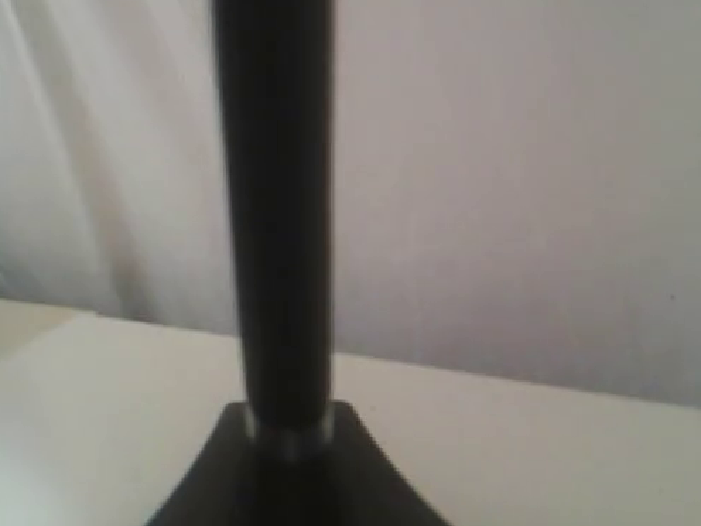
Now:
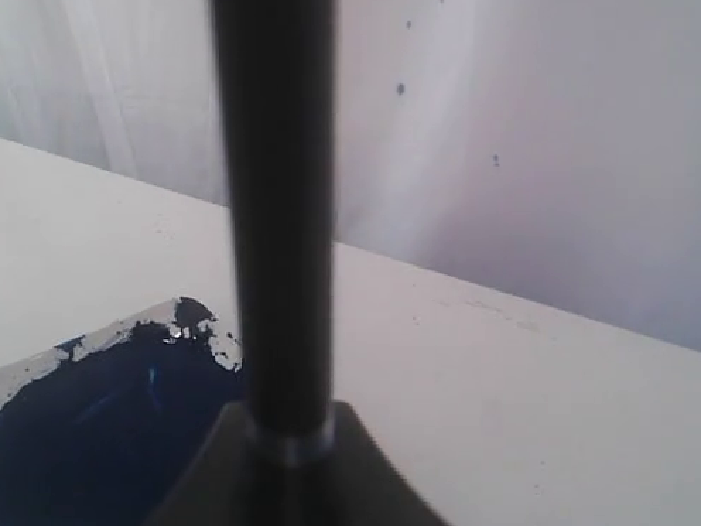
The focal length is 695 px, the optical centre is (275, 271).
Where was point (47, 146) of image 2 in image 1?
[227, 330]
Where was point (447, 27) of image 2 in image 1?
out of view
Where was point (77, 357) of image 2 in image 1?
out of view
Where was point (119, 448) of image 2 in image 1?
out of view
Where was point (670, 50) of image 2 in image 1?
out of view
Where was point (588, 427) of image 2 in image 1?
out of view
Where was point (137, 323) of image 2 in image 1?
out of view
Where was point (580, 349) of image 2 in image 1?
out of view
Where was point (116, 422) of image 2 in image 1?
out of view
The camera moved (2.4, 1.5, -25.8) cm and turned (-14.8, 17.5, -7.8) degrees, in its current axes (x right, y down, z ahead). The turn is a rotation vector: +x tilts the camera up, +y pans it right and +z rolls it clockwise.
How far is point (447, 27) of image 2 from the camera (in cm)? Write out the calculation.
Same point in image 1: out of view, so can't triangulate
Depth ≈ 63.3 cm
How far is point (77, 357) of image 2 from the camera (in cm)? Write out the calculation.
Same point in image 1: out of view, so can't triangulate
Depth ≈ 63.0 cm
